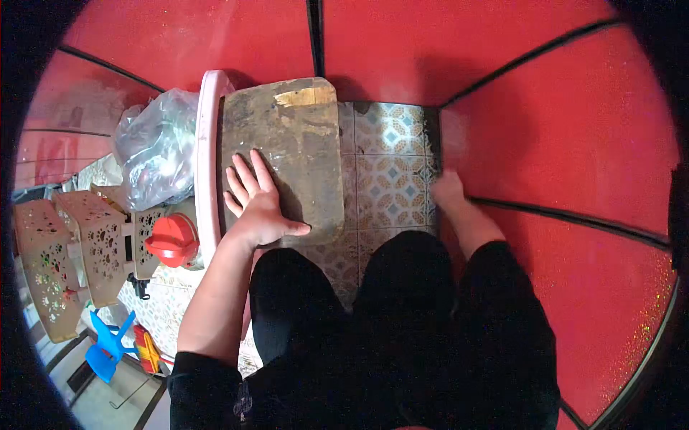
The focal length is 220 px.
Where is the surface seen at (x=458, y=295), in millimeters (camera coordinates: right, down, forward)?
(331, 230, 577)

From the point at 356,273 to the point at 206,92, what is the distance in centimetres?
69.9

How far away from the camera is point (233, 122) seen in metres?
0.320

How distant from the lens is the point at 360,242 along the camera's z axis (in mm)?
757

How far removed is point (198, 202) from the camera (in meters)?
0.301

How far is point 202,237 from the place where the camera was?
1.014 feet

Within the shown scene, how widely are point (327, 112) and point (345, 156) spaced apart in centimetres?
38.3

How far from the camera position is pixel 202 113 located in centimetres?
28.0

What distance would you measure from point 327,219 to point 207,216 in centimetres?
20.4

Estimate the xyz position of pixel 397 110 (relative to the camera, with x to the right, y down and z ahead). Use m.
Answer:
(0.172, -0.376, 0.688)

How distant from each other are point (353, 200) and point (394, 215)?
152 mm

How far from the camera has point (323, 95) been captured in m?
0.321

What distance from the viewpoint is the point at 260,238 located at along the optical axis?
276 millimetres

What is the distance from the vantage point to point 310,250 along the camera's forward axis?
76.2 centimetres

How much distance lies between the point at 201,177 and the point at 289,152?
0.156m

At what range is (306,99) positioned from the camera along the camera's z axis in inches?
12.67

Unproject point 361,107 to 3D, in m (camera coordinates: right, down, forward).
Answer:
(0.043, -0.375, 0.678)

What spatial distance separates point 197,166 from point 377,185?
1.844 ft
